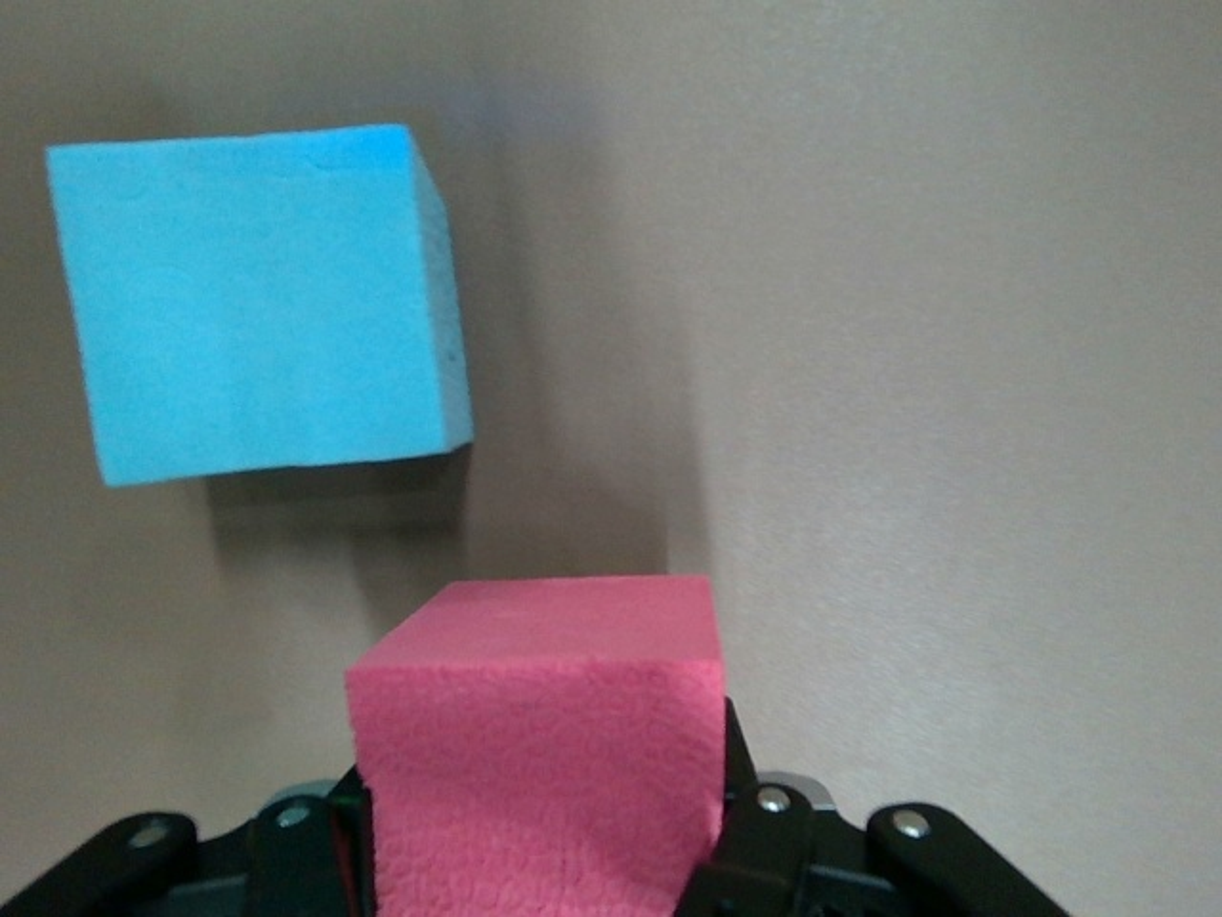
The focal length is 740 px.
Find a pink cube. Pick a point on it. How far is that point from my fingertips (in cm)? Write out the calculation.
Where the fingertips would meet: pixel (566, 730), depth ≈ 16.4 cm
Pink cube: pixel (541, 717), depth ≈ 11.3 cm
Ahead = object depth - fingertip depth = 11.3 - 16.4 = -5.1 cm
Right of the fingertips ≈ -0.1 cm
Down from the fingertips ≈ -2.0 cm
Total distance = sqrt(ahead^2 + right^2 + down^2) = sqrt((-5.1)^2 + (-0.1)^2 + (-2.0)^2) = 5.5 cm
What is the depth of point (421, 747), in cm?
11.4
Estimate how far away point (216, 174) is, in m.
0.125
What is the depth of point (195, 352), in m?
0.127
